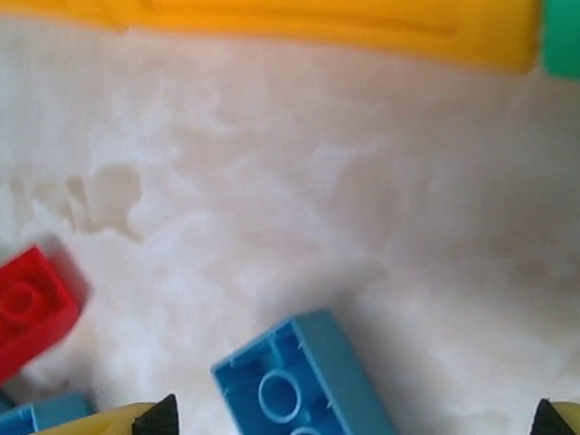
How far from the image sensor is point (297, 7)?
5.10 inches

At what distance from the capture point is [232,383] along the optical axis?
155mm

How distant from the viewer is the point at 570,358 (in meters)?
0.126

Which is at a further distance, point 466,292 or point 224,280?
point 224,280

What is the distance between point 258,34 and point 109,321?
12.3cm

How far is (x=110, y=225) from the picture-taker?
8.33 inches

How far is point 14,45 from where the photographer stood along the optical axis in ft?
0.809

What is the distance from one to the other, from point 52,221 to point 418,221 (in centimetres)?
15.2

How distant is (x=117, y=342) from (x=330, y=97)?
0.118 meters

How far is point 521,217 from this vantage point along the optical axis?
0.439 ft

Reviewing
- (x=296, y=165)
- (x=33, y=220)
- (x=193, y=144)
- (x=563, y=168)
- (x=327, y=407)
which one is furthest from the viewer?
(x=33, y=220)

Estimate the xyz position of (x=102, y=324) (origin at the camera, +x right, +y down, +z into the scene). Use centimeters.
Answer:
(-6.9, 4.0, 21.2)

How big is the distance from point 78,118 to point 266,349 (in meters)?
0.126

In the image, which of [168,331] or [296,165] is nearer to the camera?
[296,165]

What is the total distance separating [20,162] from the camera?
24.2 cm

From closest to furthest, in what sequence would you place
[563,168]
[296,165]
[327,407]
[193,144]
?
[563,168] < [327,407] < [296,165] < [193,144]

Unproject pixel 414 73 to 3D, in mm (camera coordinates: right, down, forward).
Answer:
(34, -40, 150)

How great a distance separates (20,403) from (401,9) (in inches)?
8.51

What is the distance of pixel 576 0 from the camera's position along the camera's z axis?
0.293 ft

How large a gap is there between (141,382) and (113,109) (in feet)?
0.328

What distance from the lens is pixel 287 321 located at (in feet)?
0.470

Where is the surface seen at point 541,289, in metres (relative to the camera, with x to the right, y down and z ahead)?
(0.062, 0.018, 0.130)

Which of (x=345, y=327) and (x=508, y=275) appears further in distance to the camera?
(x=345, y=327)
